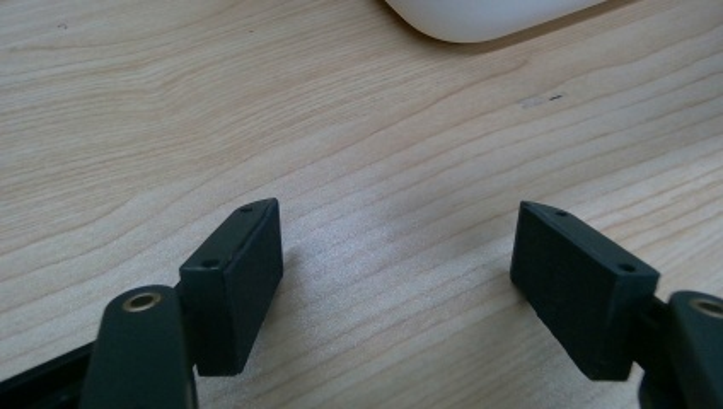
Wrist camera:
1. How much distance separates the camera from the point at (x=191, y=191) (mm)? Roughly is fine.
121
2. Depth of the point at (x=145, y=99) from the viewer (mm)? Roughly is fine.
140
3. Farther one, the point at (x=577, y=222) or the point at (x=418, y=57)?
point at (x=418, y=57)
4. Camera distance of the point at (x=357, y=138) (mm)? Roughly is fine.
131
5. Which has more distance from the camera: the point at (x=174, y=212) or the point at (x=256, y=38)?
point at (x=256, y=38)
